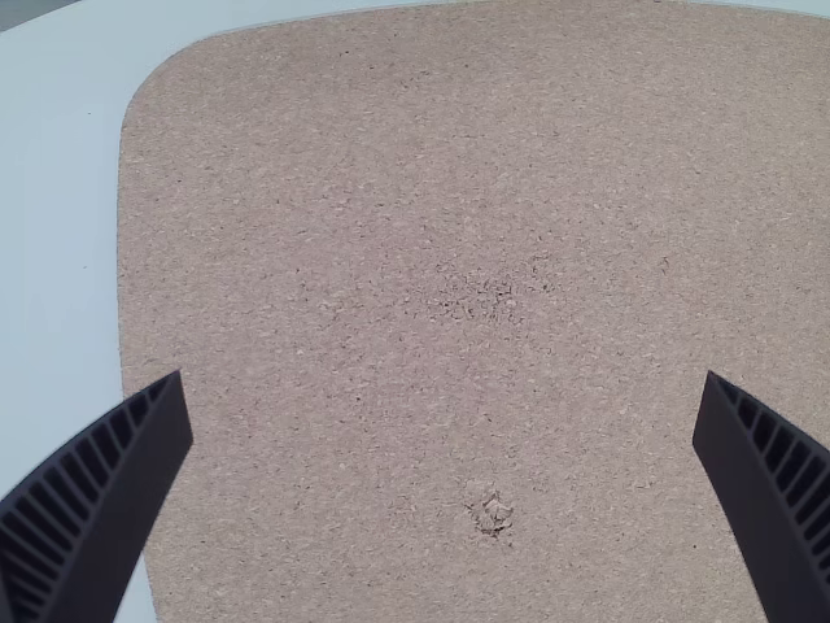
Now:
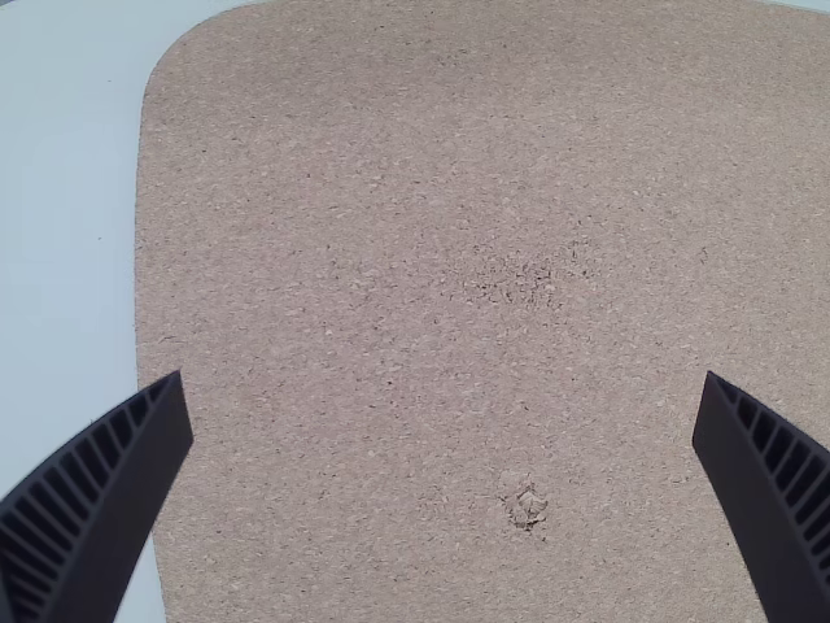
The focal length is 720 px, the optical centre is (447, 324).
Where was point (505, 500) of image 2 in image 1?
[471, 508]
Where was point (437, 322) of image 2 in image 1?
[402, 339]
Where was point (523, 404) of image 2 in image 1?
[486, 416]
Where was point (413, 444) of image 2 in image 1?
[381, 456]
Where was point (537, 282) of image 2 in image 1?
[498, 298]
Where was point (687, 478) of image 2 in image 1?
[651, 483]
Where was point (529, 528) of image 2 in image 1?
[496, 535]
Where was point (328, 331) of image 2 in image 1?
[299, 351]
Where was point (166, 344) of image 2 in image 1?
[149, 367]
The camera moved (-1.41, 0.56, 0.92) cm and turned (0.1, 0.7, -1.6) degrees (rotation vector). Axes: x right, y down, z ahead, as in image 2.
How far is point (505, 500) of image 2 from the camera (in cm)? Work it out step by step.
Match in image 1: (471, 508)
Lens distortion: small
Corrected for the turn = (471, 508) rotated by (-0.1, -0.7, 1.6) degrees = (457, 510)
Parallax in x = 457 - 505 = -48 px
Pixels from centre = 457 - 447 = 10 px
Depth = (focal length · move right - pixels from centre · move ahead) / parallax = (720 · (-1.41) - 10 · 0.92) / (-48) = (-1015.2 - 9.2) / (-48) = -1024.4 / (-48) = 21.3 cm
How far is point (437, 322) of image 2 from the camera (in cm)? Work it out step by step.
Match in image 1: (402, 339)
Lens distortion: small
Corrected for the turn = (402, 339) rotated by (-0.1, -0.7, 1.6) degrees = (393, 339)
Parallax in x = 393 - 437 = -44 px
Pixels from centre = 393 - 447 = -54 px
Depth = (focal length · move right - pixels from centre · move ahead) / parallax = (720 · (-1.41) - (-54) · 0.92) / (-44) = (-1015.2 - (-49.68)) / (-44) = -965.52 / (-44) = 21.9 cm
